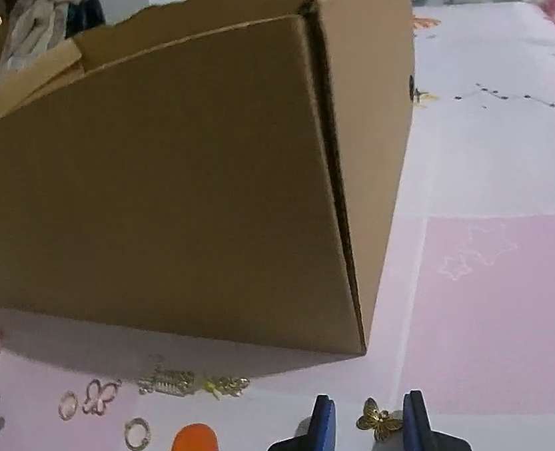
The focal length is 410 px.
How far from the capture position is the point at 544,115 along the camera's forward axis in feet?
0.719

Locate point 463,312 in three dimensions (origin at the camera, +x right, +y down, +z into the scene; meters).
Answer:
(0.067, 0.030, 0.134)

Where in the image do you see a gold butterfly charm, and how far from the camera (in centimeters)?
(377, 420), 11.5 centimeters

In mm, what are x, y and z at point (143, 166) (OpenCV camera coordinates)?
(-35, -16, 101)

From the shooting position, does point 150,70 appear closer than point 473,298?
Yes

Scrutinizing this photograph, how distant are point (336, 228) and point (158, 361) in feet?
0.345

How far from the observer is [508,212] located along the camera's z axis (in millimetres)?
164

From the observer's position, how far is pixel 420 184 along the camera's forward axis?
0.196 meters

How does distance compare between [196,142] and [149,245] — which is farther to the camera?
[149,245]

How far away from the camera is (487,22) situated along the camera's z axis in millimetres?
425

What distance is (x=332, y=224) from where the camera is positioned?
0.096 meters

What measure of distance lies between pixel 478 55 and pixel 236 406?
358 millimetres

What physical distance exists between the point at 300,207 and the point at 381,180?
5.8cm

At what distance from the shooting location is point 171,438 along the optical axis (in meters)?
0.131

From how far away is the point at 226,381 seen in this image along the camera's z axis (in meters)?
0.143

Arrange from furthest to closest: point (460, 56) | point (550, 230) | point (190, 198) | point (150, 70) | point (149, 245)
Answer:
point (460, 56)
point (550, 230)
point (149, 245)
point (190, 198)
point (150, 70)

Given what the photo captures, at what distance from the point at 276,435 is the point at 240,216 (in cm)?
7.3

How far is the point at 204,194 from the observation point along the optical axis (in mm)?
101
